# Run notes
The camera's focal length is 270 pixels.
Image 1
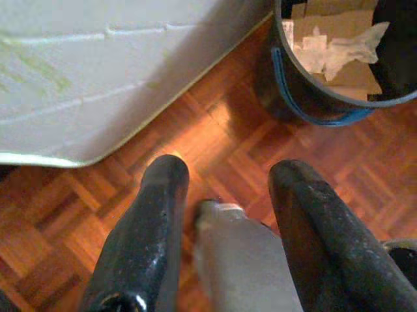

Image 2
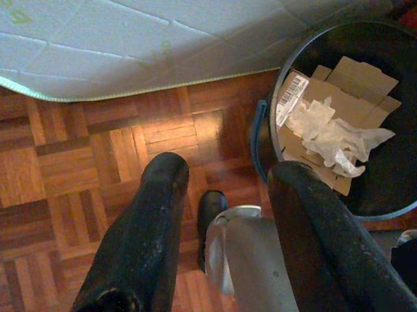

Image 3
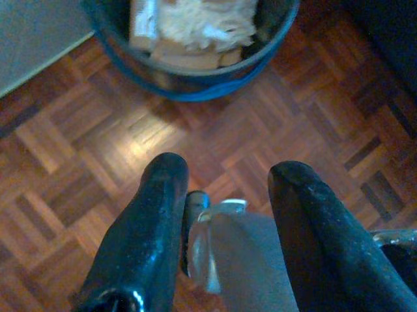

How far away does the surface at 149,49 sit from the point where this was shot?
438 millimetres.

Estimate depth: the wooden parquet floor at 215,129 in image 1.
655 millimetres.

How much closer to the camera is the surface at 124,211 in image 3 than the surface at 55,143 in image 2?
524 millimetres.

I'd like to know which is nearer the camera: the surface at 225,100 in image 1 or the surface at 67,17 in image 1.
The surface at 67,17 in image 1.

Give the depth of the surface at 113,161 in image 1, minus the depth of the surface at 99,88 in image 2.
136 millimetres.

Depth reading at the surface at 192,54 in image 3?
438 millimetres.

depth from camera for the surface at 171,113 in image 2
604 millimetres.

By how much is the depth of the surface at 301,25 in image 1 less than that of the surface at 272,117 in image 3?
101 millimetres.

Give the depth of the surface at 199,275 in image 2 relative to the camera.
630 millimetres.

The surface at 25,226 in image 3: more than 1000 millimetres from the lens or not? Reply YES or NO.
NO.

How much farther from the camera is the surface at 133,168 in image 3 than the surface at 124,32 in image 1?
276 millimetres.

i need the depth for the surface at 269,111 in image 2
337 millimetres.

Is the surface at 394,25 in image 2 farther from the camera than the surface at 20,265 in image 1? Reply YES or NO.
NO.

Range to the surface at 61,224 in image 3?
586 millimetres.

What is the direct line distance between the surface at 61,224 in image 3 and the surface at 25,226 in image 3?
74 millimetres.

